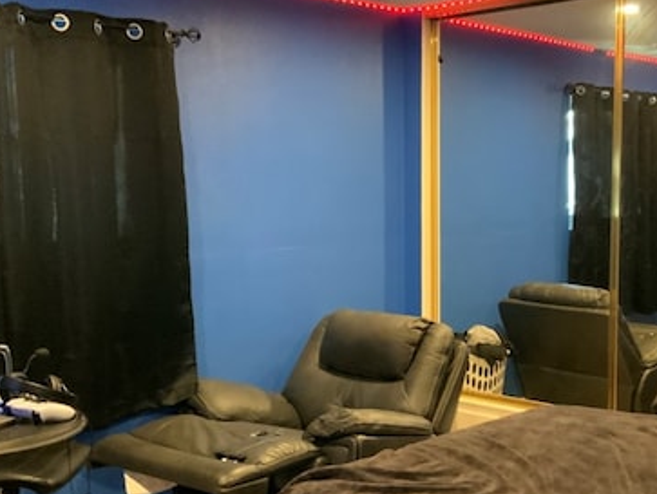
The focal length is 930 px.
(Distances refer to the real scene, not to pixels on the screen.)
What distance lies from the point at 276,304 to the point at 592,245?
1597 mm

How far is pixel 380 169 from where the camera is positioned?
4948mm

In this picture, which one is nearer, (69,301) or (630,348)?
(69,301)

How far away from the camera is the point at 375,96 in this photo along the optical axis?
4.90 meters

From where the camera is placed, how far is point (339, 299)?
4748mm

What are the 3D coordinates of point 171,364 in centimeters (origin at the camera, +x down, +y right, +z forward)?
(49, -65, 392)

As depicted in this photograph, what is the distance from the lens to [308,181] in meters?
4.57

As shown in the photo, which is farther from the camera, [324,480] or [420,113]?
[420,113]

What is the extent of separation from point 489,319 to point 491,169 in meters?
0.82

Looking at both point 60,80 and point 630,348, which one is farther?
point 630,348

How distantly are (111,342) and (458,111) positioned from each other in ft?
7.49

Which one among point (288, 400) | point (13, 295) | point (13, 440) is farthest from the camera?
point (288, 400)

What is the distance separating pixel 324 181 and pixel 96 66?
4.39ft

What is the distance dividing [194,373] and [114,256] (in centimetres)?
61

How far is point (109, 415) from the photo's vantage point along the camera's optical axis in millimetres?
3750

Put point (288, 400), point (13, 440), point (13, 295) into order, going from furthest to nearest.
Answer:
point (288, 400)
point (13, 295)
point (13, 440)

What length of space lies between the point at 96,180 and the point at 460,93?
6.98 ft

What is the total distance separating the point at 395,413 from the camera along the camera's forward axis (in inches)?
143

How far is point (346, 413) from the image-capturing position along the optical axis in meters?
3.50

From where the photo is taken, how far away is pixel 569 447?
264cm

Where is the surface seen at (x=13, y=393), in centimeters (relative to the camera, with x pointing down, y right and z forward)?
(41, -88, 268)

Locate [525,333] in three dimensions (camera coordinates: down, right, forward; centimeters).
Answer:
(45, 103, 479)

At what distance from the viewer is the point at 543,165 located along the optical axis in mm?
4978
